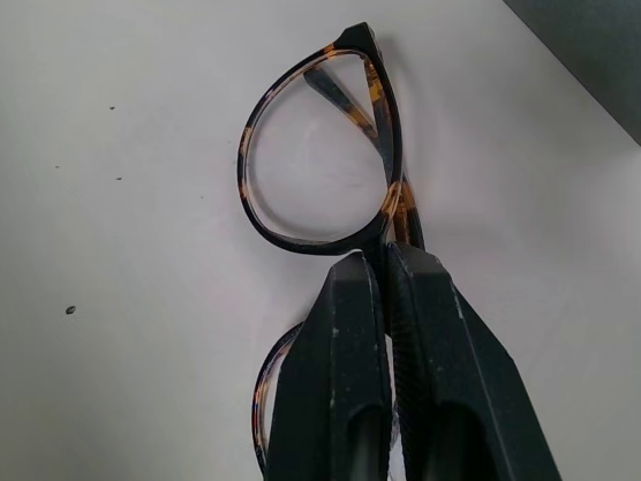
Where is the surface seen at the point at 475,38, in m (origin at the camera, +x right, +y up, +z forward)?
(0.044, 0.057, 0.126)

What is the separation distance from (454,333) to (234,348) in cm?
6.8

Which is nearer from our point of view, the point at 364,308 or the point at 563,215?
the point at 364,308

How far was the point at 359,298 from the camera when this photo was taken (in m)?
0.074

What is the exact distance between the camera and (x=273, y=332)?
118 millimetres

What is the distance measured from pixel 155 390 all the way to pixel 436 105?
106 millimetres

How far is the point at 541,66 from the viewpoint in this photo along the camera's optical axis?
0.123 m

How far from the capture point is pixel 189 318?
0.122m

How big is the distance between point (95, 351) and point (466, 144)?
0.113m

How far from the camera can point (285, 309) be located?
11.9cm

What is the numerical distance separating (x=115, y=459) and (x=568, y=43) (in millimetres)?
158

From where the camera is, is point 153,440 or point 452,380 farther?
point 153,440

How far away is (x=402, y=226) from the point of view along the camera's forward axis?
0.380 feet

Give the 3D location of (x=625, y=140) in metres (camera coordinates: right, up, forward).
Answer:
(0.080, 0.026, 0.116)

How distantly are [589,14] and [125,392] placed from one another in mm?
149

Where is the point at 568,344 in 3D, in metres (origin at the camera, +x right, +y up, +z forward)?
(0.059, -0.025, 0.107)

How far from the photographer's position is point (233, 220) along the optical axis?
0.125m

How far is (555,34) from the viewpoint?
0.391 ft

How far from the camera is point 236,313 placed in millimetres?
121

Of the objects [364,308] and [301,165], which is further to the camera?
[301,165]

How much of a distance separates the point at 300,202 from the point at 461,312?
6.3 centimetres
